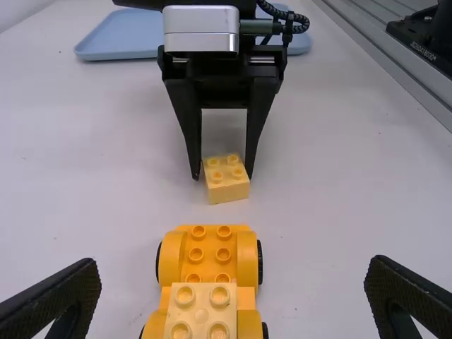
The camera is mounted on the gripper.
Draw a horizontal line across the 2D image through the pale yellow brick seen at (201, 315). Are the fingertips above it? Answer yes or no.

Yes.

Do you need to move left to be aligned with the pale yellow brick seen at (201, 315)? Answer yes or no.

Yes

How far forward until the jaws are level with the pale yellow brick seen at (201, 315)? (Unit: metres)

Close to 0.012 m.

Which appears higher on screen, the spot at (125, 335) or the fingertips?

The fingertips are higher in the picture.

